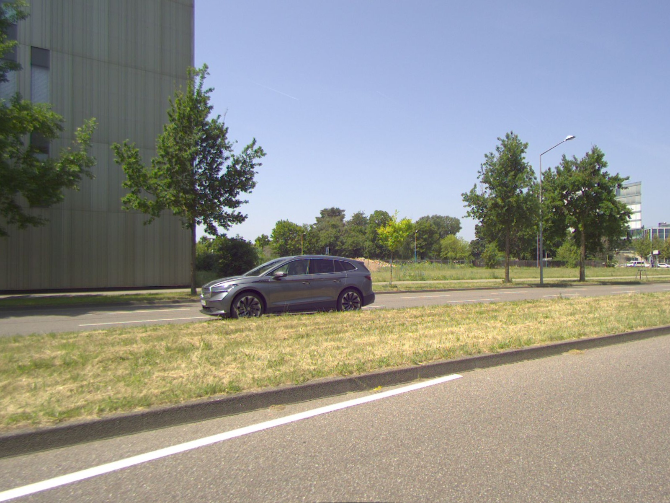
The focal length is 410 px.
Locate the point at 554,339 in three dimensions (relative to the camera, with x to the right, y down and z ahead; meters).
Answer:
(3.52, 1.35, 6.41)

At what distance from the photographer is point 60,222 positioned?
873 inches

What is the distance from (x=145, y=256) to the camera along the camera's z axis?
24.0 meters

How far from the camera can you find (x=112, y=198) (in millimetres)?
23272

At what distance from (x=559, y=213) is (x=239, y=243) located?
25.5m

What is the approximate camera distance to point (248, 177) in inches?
746

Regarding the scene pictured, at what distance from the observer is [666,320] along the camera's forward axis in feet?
27.7

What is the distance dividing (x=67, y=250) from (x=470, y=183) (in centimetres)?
2436

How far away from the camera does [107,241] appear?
75.9ft

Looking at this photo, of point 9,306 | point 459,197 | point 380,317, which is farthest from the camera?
point 459,197

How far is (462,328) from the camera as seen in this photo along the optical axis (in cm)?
727

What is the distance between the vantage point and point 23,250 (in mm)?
21428

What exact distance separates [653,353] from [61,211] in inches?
991

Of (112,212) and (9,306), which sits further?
(112,212)

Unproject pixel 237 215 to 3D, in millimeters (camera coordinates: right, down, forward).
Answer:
(-4768, -1715, 20607)

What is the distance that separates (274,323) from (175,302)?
354 inches

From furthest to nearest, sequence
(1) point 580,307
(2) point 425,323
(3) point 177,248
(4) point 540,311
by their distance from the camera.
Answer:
(3) point 177,248 → (1) point 580,307 → (4) point 540,311 → (2) point 425,323

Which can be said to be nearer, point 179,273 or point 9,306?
point 9,306

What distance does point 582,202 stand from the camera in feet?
112

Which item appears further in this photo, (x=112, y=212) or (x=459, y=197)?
(x=459, y=197)

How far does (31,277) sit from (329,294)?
18556 millimetres

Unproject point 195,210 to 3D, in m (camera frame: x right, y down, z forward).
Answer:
(-6.04, -1.70, 18.33)

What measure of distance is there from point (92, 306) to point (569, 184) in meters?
32.1
